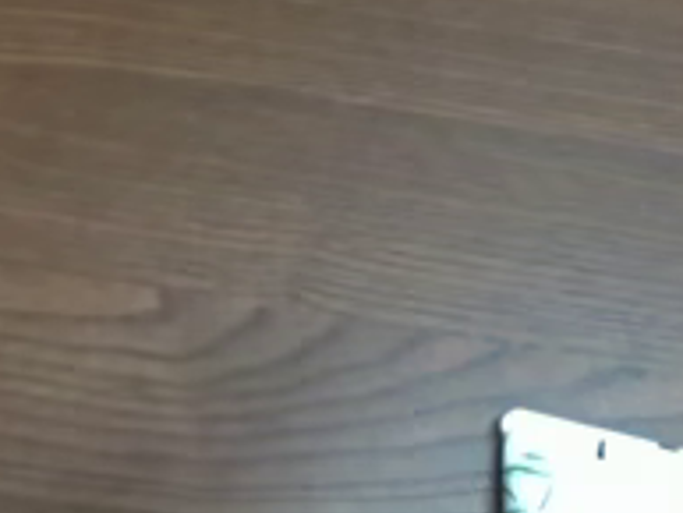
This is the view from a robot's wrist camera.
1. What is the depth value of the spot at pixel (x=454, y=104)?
47.2 cm.
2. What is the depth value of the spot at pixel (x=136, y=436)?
42.6 cm.
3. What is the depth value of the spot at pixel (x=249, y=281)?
44.6 cm.
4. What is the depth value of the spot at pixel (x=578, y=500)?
40.1 cm.
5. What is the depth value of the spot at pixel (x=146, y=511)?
41.7 cm.
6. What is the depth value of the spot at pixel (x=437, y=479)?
42.4 cm.
